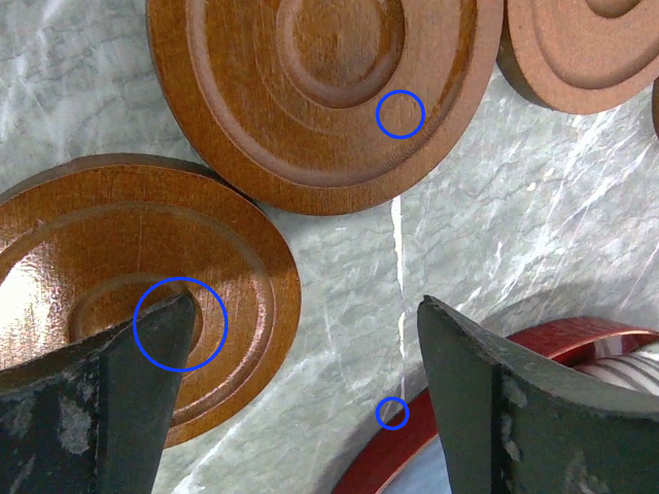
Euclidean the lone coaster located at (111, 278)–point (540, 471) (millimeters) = 118
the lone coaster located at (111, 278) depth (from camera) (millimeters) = 130
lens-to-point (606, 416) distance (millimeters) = 52
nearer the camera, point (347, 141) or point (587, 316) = point (347, 141)
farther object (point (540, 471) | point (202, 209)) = point (202, 209)
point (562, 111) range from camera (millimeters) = 173
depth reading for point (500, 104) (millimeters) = 174
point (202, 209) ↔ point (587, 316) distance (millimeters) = 239
